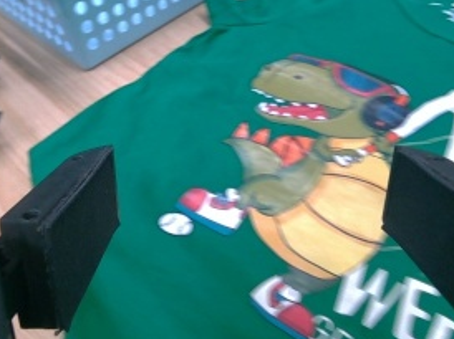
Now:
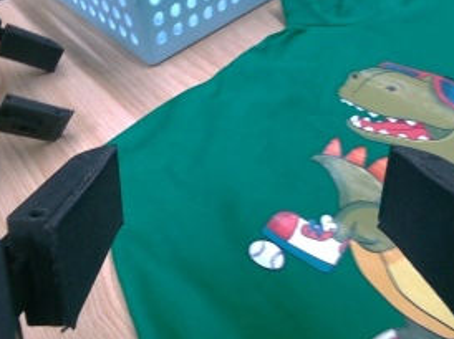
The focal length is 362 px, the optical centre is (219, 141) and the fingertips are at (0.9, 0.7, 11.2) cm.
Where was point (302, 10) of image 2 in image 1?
[224, 12]
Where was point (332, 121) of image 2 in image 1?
[243, 108]
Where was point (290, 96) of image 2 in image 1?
[209, 89]
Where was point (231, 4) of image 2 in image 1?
[158, 10]
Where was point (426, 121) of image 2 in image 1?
[325, 103]
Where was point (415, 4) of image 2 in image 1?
[325, 1]
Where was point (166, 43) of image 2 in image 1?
[98, 49]
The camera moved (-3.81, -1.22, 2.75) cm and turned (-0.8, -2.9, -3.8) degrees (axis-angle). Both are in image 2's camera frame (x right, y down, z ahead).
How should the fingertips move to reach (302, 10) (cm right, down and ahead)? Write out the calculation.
In image 1: (224, 12)
Lens distortion: small
Without the rotation = (224, 12) rotated by (0.8, 2.9, 3.8) degrees = (251, 7)
Disparity in x = 251 - 302 = -51 px
Pixels from centre = 251 - 219 = 32 px
Depth = (focal length * move right - pixels from centre * move ahead) / disparity = (362 * (-3.81) - 32 * 2.75) / (-51) = (-1379.22 - 88) / (-51) = -1467.22 / (-51) = 28.8 cm
Right of the camera = (x - centre x) * depth / focal length = (302 - 219) * 28.8 / 362 = 6.6 cm
Down from the camera = (y - centre y) * depth / focal length = (10 - 141) * 28.8 / 362 = -10.4 cm
Offset = (right, down, depth) - fingertips = (6.6, -10.4, 28.8) - (0.9, 0.7, 11.2) = (5.7, -11.1, 17.6) cm
Would closing now pinch that exact spot? no
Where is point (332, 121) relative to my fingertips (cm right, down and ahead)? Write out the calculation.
In image 1: (243, 108)
Lens distortion: small
Without the rotation = (243, 108) rotated by (0.8, 2.9, 3.8) degrees = (264, 105)
Disparity in x = 264 - 332 = -68 px
Pixels from centre = 264 - 219 = 45 px
Depth = (focal length * move right - pixels from centre * move ahead) / disparity = (362 * (-3.81) - 45 * 2.75) / (-68) = (-1379.22 - 123.75) / (-68) = -1502.97 / (-68) = 22.1 cm
Right of the camera = (x - centre x) * depth / focal length = (332 - 219) * 22.1 / 362 = 6.9 cm
Down from the camera = (y - centre y) * depth / focal length = (121 - 141) * 22.1 / 362 = -1.2 cm
Offset = (right, down, depth) - fingertips = (6.9, -1.2, 22.1) - (0.9, 0.7, 11.2) = (6.0, -1.9, 10.9) cm
Would closing now pinch that exact spot? no
